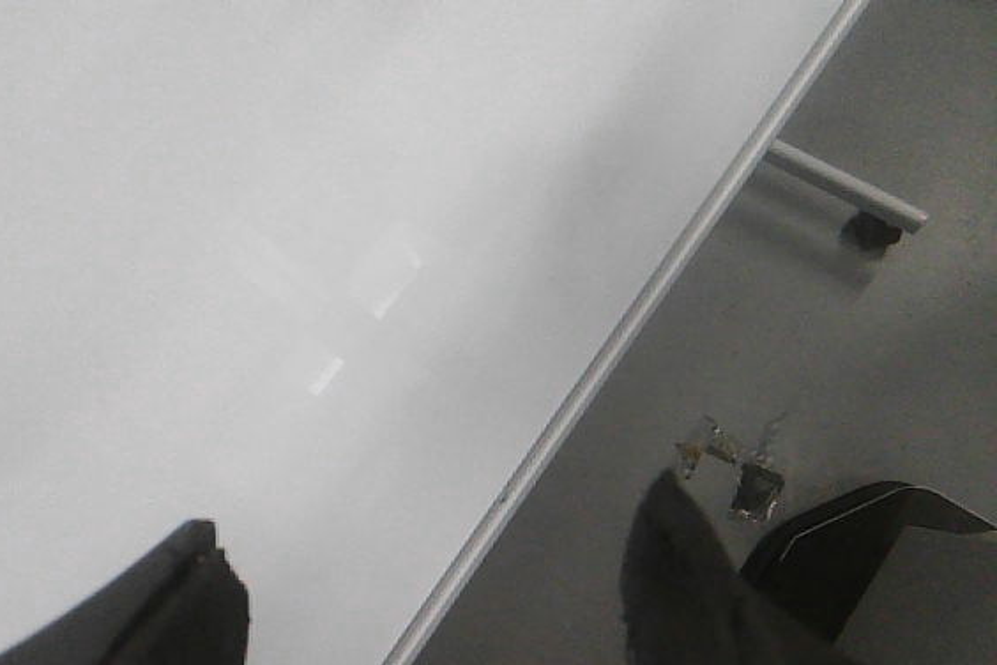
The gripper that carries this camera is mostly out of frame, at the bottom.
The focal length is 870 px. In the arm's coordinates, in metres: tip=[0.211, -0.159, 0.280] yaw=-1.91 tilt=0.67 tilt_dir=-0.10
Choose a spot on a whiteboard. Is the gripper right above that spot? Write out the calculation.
Whiteboard: pixel (133, 213)
Spot straight below the gripper: (556, 651)
Error right in the picture ≈ -0.125 m
Error up in the picture ≈ 0.139 m
Picture right, in the arm's axes = (cos(yaw), sin(yaw)) = (cos(-1.91), sin(-1.91)) = (-0.333, -0.943)
Picture up, in the arm's axes = (-sin(yaw), cos(yaw)) = (0.943, -0.333)
Move = error right × picture right + error up × picture up = -0.125 × (-0.333, -0.943) + 0.139 × (0.943, -0.333) = (0.173, 0.072) m
New position = tip + move = (0.211, -0.159) + (0.173, 0.072) = (0.384, -0.087) m
Distance to move = √(0.173² + 0.072²) = 0.187 m
Lined up (within 0.02 m)? 0.187 ≥ 0.02, so no
